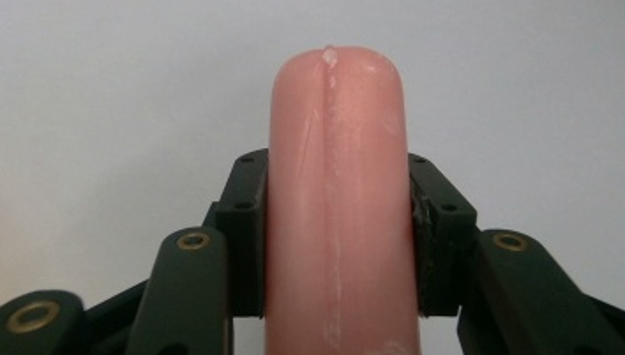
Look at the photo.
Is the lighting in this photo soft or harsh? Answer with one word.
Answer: Soft
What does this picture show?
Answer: A smooth pink cylinder with a rounded end sits between the two dark jaws of a gripper, against a plain pale grey background.
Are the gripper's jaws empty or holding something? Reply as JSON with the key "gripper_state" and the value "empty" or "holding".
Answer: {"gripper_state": "holding"}
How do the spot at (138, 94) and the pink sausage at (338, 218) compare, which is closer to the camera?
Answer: The pink sausage at (338, 218)
